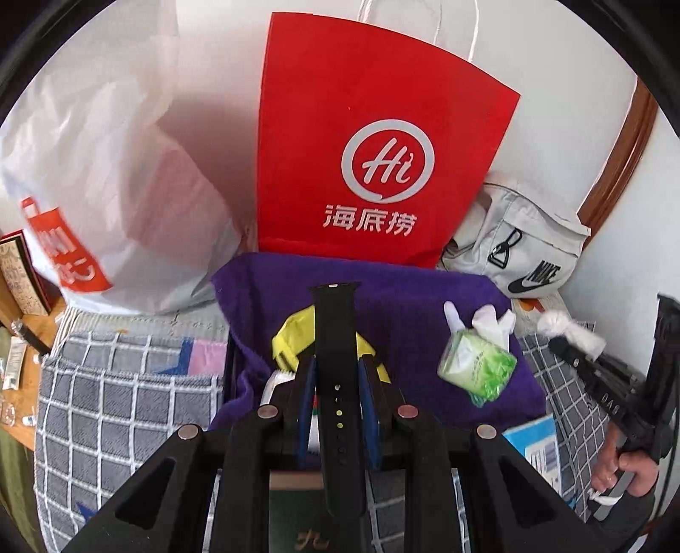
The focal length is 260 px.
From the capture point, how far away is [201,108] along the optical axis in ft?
0.71

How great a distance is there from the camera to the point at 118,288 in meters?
0.16

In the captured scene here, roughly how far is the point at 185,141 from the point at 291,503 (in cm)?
37.2

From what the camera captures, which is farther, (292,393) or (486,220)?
(486,220)

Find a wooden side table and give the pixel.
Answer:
(28, 397)

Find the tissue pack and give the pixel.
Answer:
(476,366)

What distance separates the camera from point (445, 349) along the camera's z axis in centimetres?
25.7

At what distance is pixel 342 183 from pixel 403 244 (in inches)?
4.23

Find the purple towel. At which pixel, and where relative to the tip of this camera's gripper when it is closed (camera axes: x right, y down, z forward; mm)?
(400, 294), offset (78, -37, 177)

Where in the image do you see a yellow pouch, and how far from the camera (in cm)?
(293, 340), 22.2 cm

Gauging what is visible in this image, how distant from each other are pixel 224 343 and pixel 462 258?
33.0cm

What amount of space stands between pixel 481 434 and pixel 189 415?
22.2 cm

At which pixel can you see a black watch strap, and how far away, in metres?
(336, 336), 0.131 metres

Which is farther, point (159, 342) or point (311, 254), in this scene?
point (311, 254)

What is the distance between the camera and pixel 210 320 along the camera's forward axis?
0.817 feet

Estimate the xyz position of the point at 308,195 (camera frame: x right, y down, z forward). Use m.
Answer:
(-0.025, -0.092, 0.227)

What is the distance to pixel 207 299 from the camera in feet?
0.82

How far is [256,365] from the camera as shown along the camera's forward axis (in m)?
0.21

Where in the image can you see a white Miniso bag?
(106, 170)

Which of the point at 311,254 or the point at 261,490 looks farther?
the point at 311,254

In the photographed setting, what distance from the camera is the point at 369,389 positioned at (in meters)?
0.09

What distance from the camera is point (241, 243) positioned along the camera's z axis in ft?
0.92

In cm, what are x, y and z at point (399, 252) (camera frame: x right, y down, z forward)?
(7.4, -5.0, 29.5)
